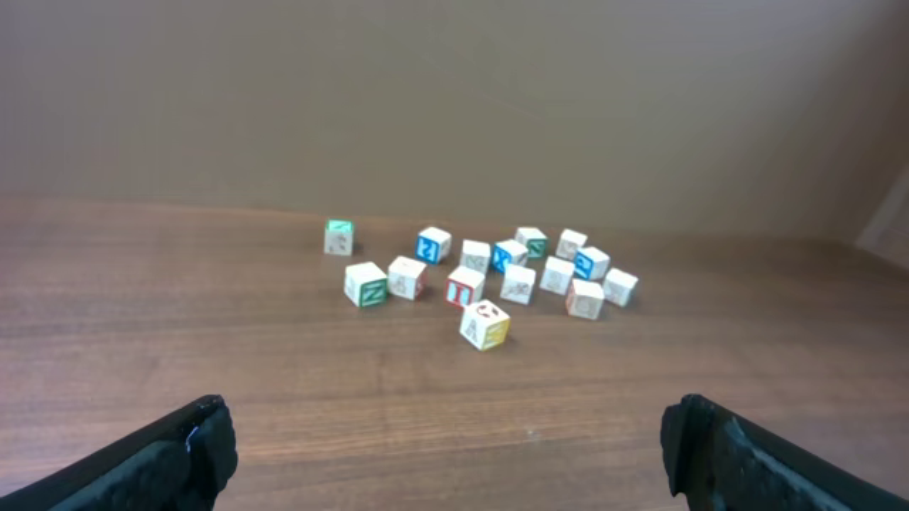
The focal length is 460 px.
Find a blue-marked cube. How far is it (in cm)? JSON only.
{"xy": [433, 240], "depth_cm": 52.7}
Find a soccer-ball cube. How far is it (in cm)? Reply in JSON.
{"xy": [485, 320], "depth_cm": 39.9}
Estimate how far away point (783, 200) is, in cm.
80.6
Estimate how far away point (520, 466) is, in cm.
30.9
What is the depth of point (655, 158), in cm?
69.7
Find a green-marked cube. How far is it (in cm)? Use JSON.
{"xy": [338, 227], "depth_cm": 50.8}
